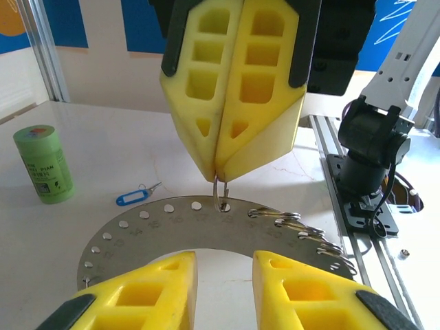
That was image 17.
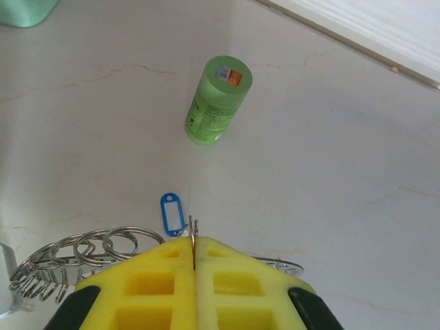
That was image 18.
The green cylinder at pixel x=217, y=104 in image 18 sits 302 mm from the camera.
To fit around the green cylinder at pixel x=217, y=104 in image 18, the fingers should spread 47 mm.
